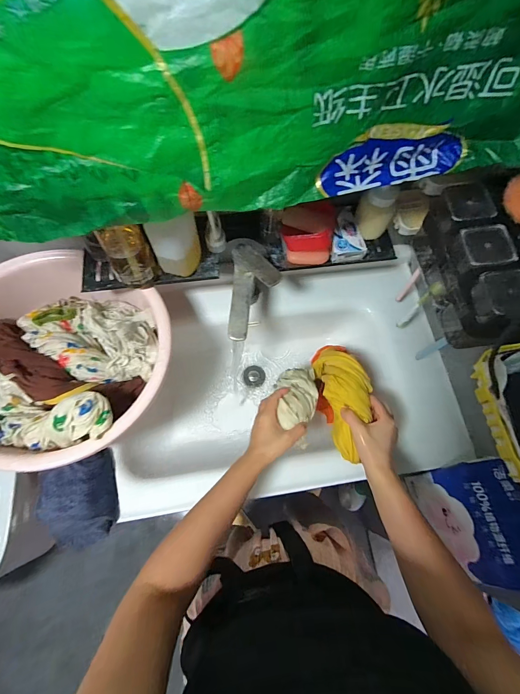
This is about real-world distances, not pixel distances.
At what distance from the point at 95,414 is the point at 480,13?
0.601m

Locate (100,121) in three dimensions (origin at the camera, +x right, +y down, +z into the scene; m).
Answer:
(-0.139, -0.196, 0.275)

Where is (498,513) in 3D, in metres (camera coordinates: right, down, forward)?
(0.376, 0.262, 0.500)

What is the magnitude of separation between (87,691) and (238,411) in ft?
1.804

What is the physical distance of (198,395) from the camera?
78.6cm

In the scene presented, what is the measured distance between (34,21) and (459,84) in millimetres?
353

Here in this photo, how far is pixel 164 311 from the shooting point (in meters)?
0.567

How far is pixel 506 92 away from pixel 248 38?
25.8 centimetres

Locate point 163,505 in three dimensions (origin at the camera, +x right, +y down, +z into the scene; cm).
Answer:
(-18.9, 30.9, 61.9)

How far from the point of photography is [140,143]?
0.964 feet

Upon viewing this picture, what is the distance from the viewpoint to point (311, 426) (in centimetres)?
76.9

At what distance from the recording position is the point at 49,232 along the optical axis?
0.372m

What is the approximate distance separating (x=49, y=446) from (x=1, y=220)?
335mm

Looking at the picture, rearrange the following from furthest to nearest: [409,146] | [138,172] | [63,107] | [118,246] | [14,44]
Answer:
[118,246]
[409,146]
[138,172]
[63,107]
[14,44]

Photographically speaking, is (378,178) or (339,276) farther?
(339,276)

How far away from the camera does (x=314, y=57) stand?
0.257 meters

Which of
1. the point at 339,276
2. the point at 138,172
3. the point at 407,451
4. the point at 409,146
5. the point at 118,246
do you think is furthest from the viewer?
the point at 339,276

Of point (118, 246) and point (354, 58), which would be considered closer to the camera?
point (354, 58)

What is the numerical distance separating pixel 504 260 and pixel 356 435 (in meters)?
0.312

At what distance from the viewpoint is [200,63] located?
245 millimetres

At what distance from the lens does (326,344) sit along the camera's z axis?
802 mm

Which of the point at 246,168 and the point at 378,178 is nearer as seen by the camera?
the point at 246,168

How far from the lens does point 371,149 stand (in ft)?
1.140
